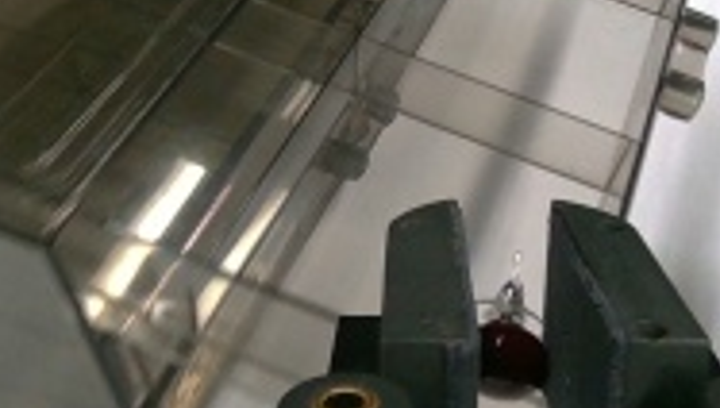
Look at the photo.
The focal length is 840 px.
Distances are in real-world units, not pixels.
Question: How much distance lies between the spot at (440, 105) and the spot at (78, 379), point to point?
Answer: about 95 millimetres

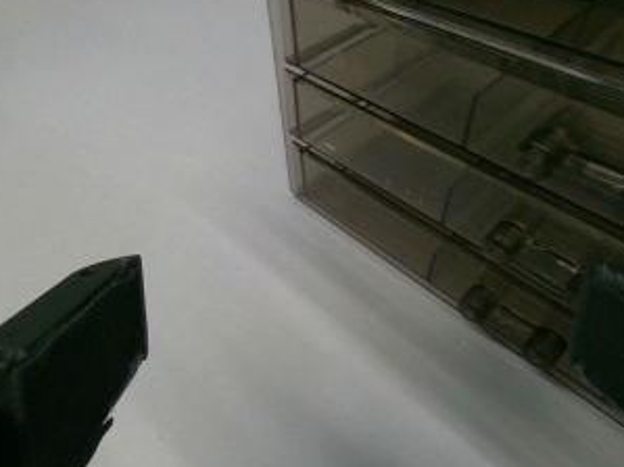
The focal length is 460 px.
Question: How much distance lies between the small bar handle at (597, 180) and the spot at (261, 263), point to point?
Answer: about 133 millimetres

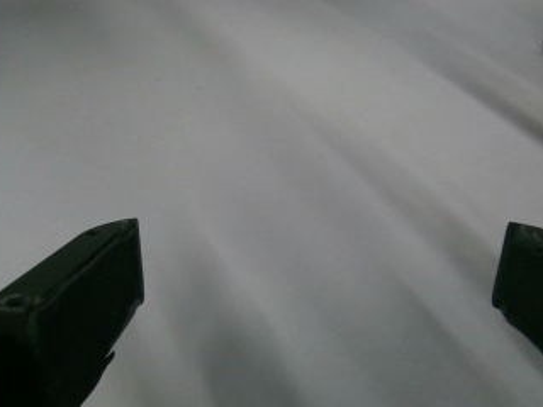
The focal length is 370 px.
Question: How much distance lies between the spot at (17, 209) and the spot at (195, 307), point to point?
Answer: about 87 millimetres

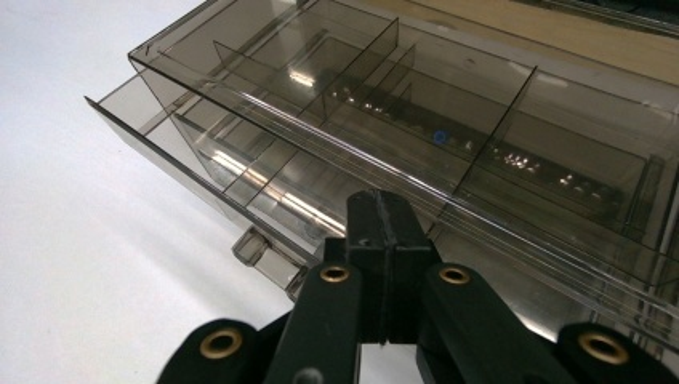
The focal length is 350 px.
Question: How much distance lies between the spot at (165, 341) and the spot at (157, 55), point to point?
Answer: about 152 millimetres

